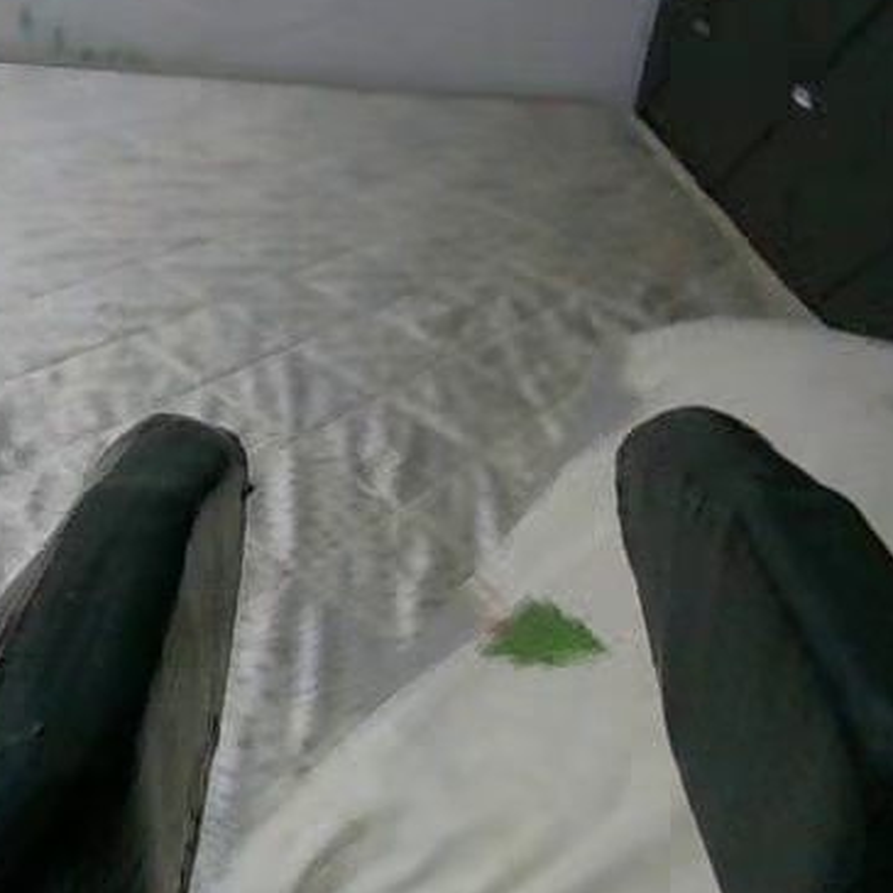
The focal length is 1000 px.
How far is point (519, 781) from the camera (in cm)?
36.4
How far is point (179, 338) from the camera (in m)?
0.825
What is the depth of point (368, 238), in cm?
100.7
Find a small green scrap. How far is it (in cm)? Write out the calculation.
Pixel: (549, 634)
Endpoints: (492, 633), (595, 633)
Size in the image = 595 - 492 = 103 px
Actual size ≈ 4.3 cm
Depth = focal length * actual size / size in the image = 1000 * 4.3 / 103 = 41.7 cm
